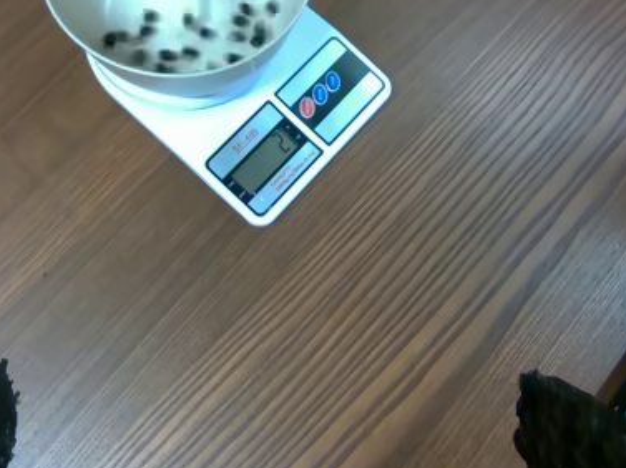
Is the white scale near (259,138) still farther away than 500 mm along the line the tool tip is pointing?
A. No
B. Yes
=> A
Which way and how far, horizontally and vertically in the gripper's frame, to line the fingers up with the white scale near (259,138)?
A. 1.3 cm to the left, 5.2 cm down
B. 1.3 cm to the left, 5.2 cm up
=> A
